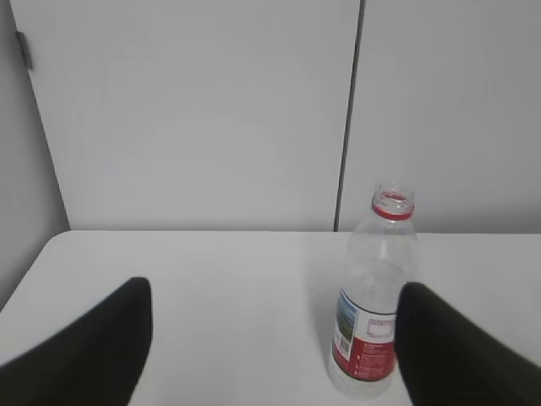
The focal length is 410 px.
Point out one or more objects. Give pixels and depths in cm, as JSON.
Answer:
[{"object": "bottle", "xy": [374, 305], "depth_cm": 31.7}]

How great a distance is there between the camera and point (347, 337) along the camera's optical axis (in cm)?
34.6

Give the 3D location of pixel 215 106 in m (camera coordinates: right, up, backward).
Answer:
(-0.072, 0.110, -0.550)

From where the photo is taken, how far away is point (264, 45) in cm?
51.2

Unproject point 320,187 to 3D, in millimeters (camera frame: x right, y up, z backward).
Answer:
(74, 3, -612)

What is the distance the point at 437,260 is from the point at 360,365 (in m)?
0.254

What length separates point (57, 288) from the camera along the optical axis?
1.651ft

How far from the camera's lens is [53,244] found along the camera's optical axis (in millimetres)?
581

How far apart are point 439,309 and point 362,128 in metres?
0.496

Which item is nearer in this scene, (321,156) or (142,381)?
(142,381)

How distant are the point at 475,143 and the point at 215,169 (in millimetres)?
365

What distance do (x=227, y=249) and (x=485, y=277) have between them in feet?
1.086

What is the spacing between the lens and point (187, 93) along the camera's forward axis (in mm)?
542

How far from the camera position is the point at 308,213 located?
633mm

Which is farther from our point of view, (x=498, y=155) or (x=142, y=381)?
(x=498, y=155)

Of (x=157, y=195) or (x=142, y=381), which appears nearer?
(x=142, y=381)

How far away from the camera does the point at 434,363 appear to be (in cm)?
8.8

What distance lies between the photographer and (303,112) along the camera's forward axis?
1.818 feet
